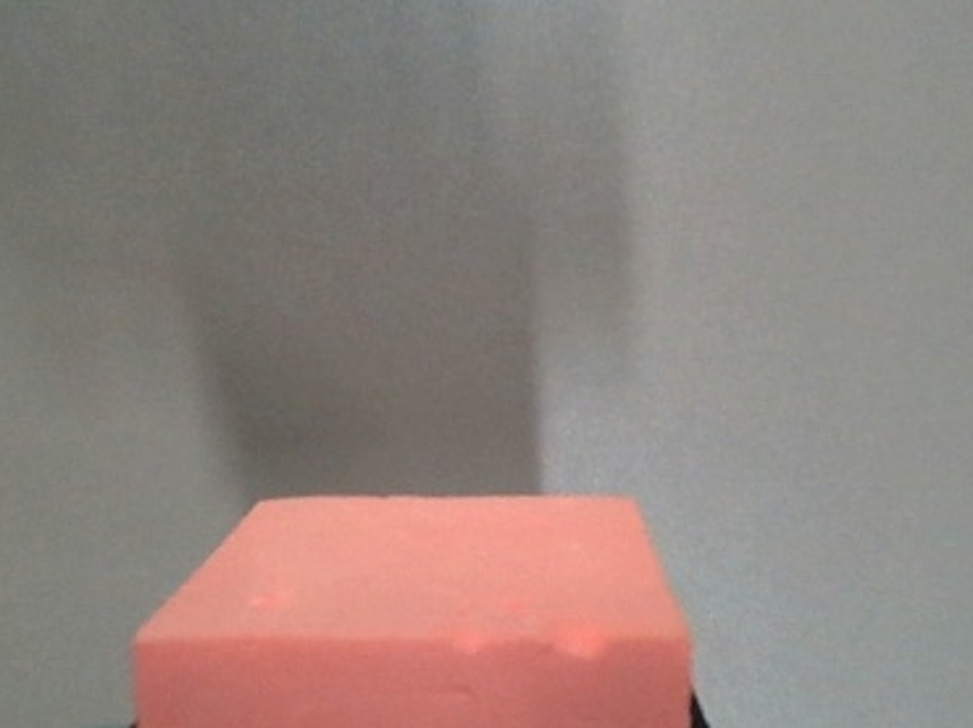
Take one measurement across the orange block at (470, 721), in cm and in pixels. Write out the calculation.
True size: about 6.0 cm
Edge pixels: (138, 721), (687, 721)
Size in the image = 687 - 138 = 549 px
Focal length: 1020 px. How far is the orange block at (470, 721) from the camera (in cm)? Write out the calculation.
Distance = focal length * true size / size in the image = 1020 * 6.0 / 549 = 11.1 cm
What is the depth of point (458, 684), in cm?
11.0
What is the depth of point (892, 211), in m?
0.23
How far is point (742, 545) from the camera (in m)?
0.23
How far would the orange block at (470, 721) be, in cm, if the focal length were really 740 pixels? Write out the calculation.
Distance = focal length * true size / size in the image = 740 * 6.0 / 549 = 8.1 cm
